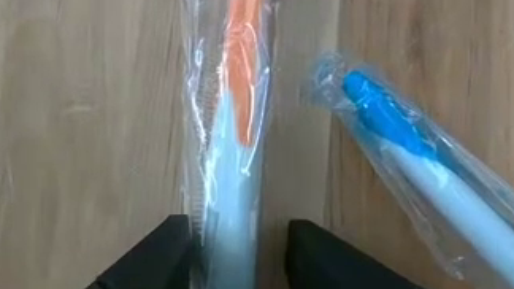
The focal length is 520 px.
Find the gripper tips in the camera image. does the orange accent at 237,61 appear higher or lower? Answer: Higher
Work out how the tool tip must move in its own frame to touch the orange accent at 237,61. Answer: 0.1 in to the left / 1.5 in up / 0.3 in forward
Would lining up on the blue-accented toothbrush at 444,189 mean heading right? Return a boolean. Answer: True
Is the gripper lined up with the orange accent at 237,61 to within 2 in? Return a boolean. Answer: True
